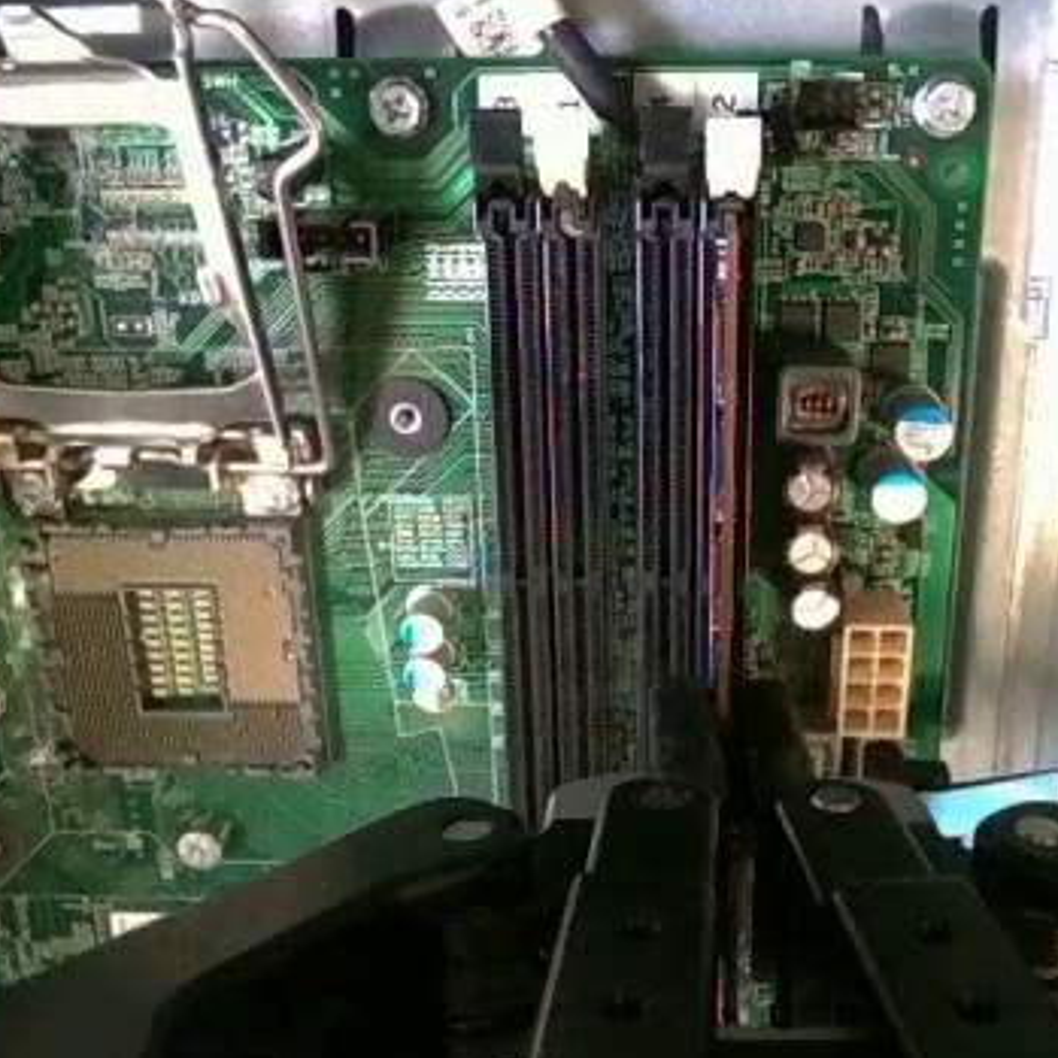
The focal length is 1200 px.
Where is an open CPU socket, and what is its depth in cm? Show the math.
Location: (168, 641)
Endpoints: (48, 651), (305, 646)
Size in the image = √((305 − 48)² + (651 − 646)²) = 257 px
Actual size ≈ 3.9 cm
Distance from the camera = focal length × actual size / size in the image = 1200 × 3.9 / 257 = 18.2 cm
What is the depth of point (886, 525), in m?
0.17
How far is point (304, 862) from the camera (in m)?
0.10
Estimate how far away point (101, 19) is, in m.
0.14
